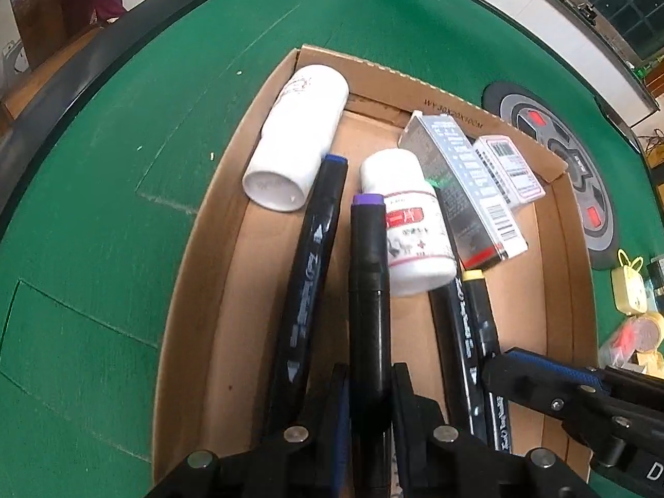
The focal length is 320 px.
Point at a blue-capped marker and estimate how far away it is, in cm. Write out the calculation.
Position in the image: (315, 272)
Opposite edges: (287, 293), (318, 299)
Size in pixels = √((318 - 287)² + (299 - 293)²) = 32 px
Actual size ≈ 1.1 cm
Distance = focal length × actual size / size in pixels = 320 × 1.1 / 32 = 11.0 cm
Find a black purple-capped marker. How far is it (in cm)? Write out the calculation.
Position in the image: (368, 303)
Opposite edges: (349, 371), (390, 371)
Size in pixels = 390 - 349 = 41 px
Actual size ≈ 1.2 cm
Distance = focal length × actual size / size in pixels = 320 × 1.2 / 41 = 9.4 cm
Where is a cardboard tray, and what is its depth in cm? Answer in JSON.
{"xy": [201, 333], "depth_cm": 9.3}
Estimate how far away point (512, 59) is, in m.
0.293
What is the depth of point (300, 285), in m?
0.106
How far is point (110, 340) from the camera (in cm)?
8.8
